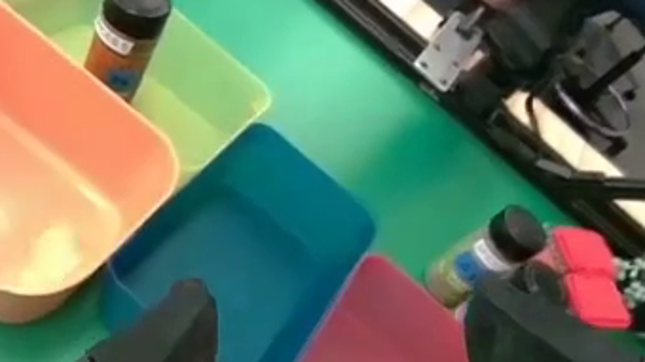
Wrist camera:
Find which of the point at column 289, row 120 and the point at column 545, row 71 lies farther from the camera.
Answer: The point at column 545, row 71
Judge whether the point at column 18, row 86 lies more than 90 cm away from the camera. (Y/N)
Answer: N
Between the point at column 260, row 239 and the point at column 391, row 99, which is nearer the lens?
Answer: The point at column 260, row 239
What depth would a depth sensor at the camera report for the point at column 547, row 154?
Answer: About 77.3 cm
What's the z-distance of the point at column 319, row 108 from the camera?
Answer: About 62.7 cm
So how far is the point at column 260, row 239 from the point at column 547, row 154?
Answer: About 43.8 cm
